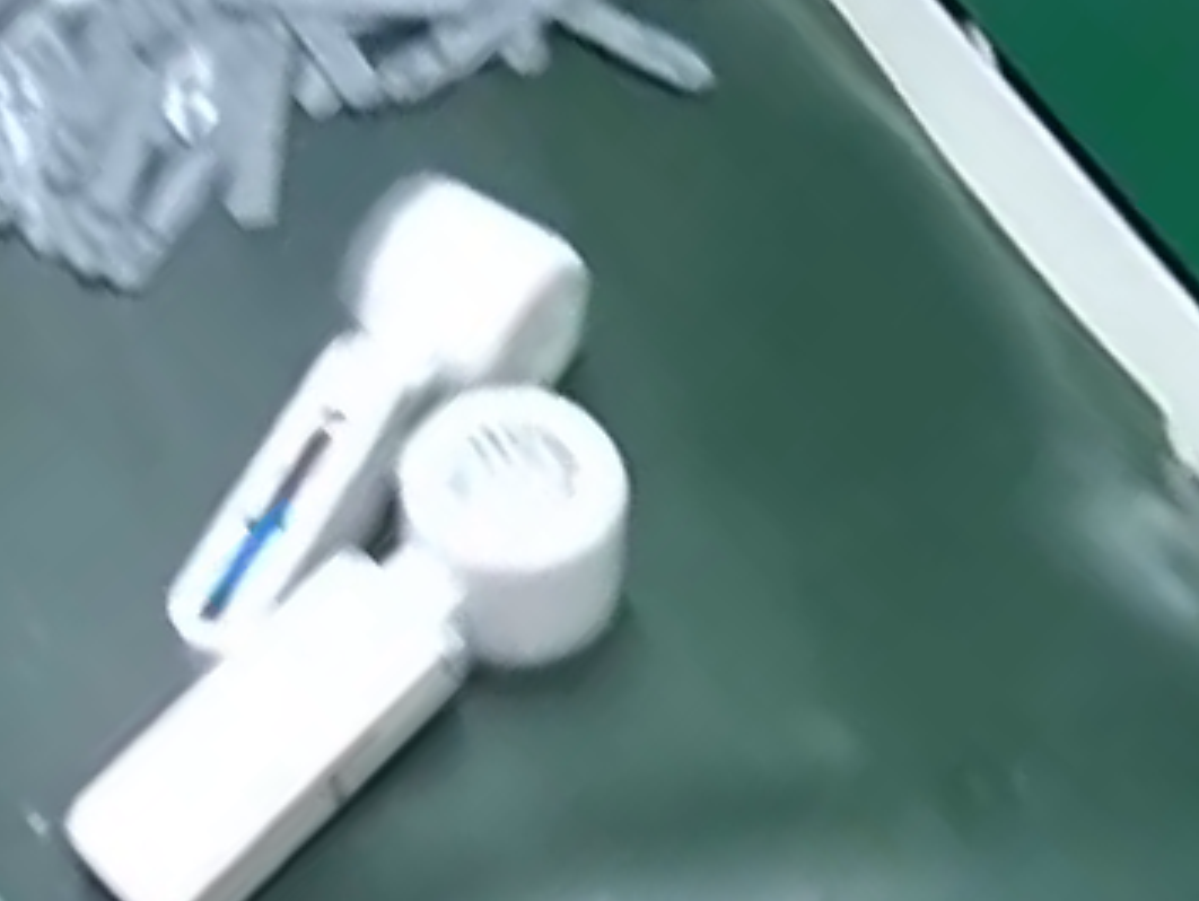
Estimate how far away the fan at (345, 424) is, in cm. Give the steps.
Edge pixels: (467, 184), (218, 656)
Physical size ≈ 14.8 cm
Size in the image = √((467 - 218)² + (656 - 184)²) = 534 px
Focal length ≈ 1960 px
Distance from the camera = focal length · physical size / size in the image = 1960 · 14.8 / 534 = 54.3 cm
